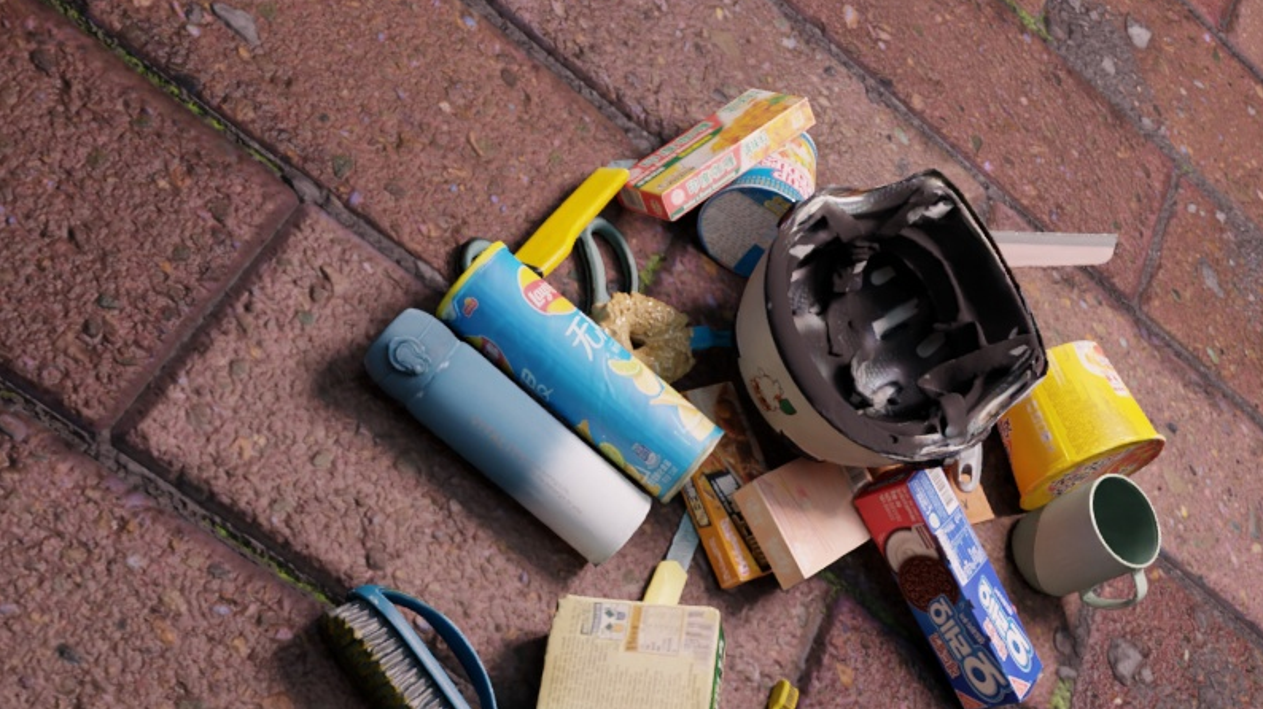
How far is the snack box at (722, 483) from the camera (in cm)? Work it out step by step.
Opposite edges: (719, 382), (728, 590)
Physical span parallel to the image plane ≈ 16.1 cm
Apparent span = √((728 - 719)² + (590 - 382)²) = 208 px
Focal length ≈ 1460 px
Depth = focal length × physical span / apparent span = 1460 × 16.1 / 208 = 113.0 cm
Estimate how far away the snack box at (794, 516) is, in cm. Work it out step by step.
Opposite edges: (754, 537), (868, 476)
Physical span parallel to the image plane ≈ 10.2 cm
Apparent span = √((868 - 754)² + (537 - 476)²) = 129 px
Depth = focal length × physical span / apparent span = 1460 × 10.2 / 129 = 115.4 cm
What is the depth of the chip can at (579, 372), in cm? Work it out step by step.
Opposite edges: (461, 274), (696, 468)
Physical span parallel to the image plane ≈ 21.7 cm
Apparent span = √((696 - 461)² + (468 - 274)²) = 305 px
Depth = focal length × physical span / apparent span = 1460 × 21.7 / 305 = 103.9 cm
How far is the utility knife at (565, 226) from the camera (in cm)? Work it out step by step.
Opposite edges: (624, 167), (530, 267)
Physical span parallel to the image plane ≈ 10.6 cm
Apparent span = √((624 - 530)² + (267 - 167)²) = 137 px
Depth = focal length × physical span / apparent span = 1460 × 10.6 / 137 = 113.0 cm
